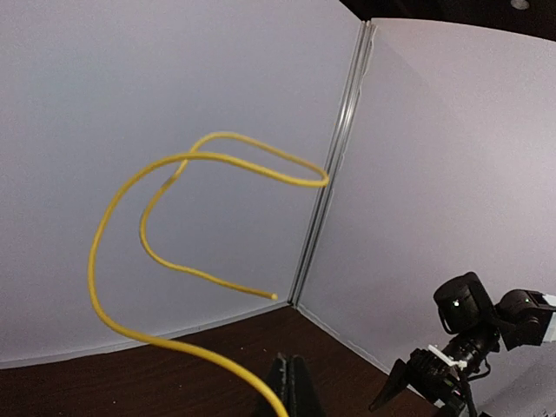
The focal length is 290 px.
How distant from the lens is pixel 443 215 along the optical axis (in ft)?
2.130

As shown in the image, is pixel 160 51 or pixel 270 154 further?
pixel 270 154

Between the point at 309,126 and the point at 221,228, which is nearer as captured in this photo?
the point at 221,228

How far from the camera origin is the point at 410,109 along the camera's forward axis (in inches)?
27.43

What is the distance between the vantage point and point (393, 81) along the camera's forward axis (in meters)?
0.721

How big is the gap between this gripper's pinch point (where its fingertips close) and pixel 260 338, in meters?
0.696

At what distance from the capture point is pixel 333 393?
585 millimetres

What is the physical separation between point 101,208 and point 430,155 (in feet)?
2.446

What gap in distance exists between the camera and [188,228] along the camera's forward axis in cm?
61.7

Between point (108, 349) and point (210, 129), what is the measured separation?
1.770 feet

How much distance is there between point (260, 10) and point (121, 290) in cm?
67.3

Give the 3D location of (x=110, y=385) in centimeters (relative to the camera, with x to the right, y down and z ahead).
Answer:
(-34.6, 33.3, 44.3)

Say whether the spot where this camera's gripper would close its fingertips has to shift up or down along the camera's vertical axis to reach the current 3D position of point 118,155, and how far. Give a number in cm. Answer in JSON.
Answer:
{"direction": "up", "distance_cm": 16.3}

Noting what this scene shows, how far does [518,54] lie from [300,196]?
71.4 cm

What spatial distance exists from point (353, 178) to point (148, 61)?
2.032 ft

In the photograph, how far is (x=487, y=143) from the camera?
0.561 m

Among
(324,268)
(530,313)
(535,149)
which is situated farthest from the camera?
(324,268)

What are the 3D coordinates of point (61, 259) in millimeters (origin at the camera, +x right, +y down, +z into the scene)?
(-417, 78, 432)

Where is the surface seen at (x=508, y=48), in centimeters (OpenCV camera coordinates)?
(54.3, -41.1, 48.5)

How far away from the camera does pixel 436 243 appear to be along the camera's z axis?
66.2 cm

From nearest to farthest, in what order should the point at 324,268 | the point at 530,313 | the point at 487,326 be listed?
the point at 530,313, the point at 487,326, the point at 324,268

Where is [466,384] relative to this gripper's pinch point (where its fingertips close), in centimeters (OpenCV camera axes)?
(21.7, 14.7, 17.2)

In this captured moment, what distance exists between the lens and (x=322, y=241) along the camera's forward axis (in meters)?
0.911

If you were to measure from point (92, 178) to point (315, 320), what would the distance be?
2.440 feet

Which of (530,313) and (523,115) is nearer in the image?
(530,313)

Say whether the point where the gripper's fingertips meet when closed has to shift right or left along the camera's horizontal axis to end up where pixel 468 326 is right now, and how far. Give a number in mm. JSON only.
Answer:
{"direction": "right", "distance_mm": 244}

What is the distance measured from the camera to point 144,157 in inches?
19.49
